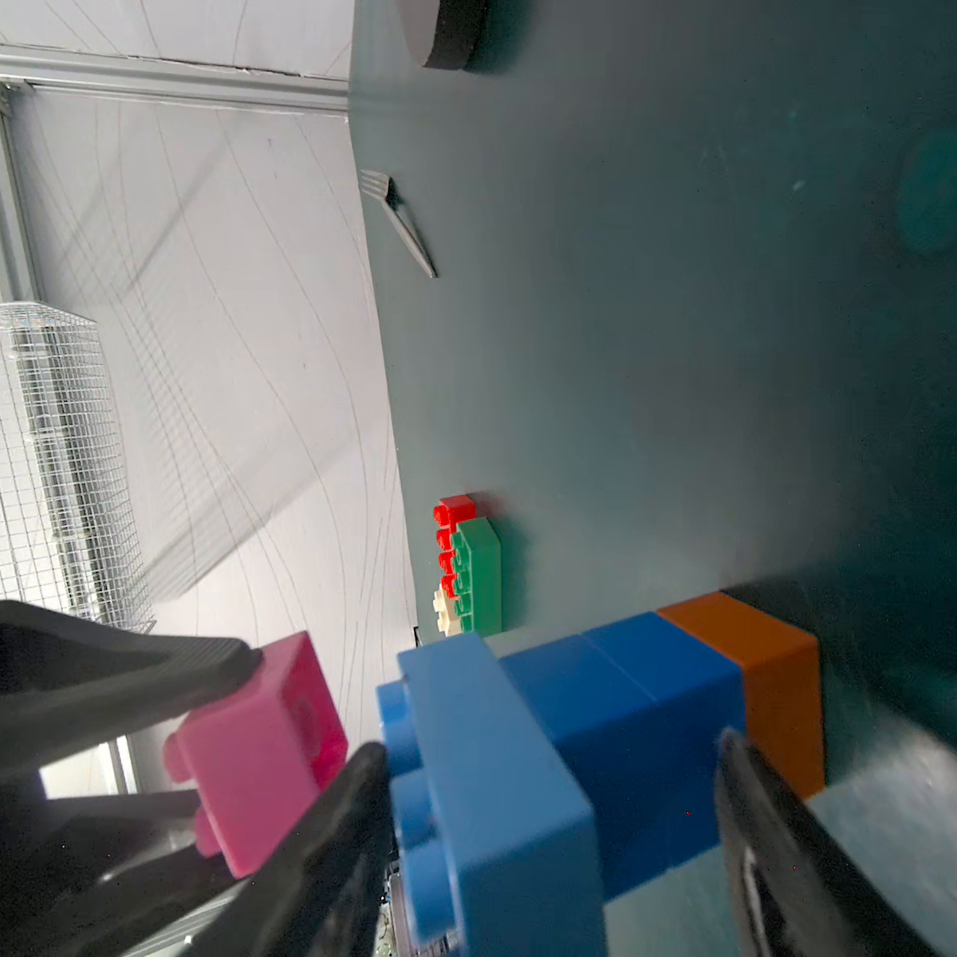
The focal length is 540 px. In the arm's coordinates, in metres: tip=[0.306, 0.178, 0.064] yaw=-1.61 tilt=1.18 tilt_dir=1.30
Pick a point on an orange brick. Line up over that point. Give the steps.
Orange brick: at (771, 649)
Going straight down, the gripper lands at: (781, 697)
Offset right in the image: about 0.004 m
Offset up in the image: about 0.016 m
Image right, in the arm's axes = (cos(yaw), sin(yaw)) = (cos(-1.61), sin(-1.61)) = (-0.039, -0.999)
Image up, in the arm's axes = (-sin(yaw), cos(yaw)) = (0.999, -0.039)
Move = offset right * image right + offset up * image up = 0.004 * (-0.039, -0.999) + 0.016 * (0.999, -0.039) = (0.016, -0.005) m
New position = tip + move = (0.306, 0.178) + (0.016, -0.005) = (0.322, 0.173) m
Distance to move = sqrt(0.016^2 + (-0.005)^2) = 0.017 m
Lined up before moving (within 0.02 m)? 0.017 < 0.02, so yes
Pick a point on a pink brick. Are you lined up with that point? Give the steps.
Pink brick: at (261, 749)
Going straight down, the gripper lands at: (781, 697)
Offset right in the image: about -0.027 m
Offset up in the image: about 0.000 m
Image right, in the arm's axes = (cos(yaw), sin(yaw)) = (cos(-1.61), sin(-1.61)) = (-0.039, -0.999)
Image up, in the arm's axes = (-sin(yaw), cos(yaw)) = (0.999, -0.039)
Move = offset right * image right + offset up * image up = -0.027 * (-0.039, -0.999) + 0.000 * (0.999, -0.039) = (0.001, 0.027) m
New position = tip + move = (0.306, 0.178) + (0.001, 0.027) = (0.307, 0.205) m
Distance to move = sqrt(0.001^2 + 0.027^2) = 0.027 m
Lined up (within 0.02 m)? 0.027 >= 0.02, so no
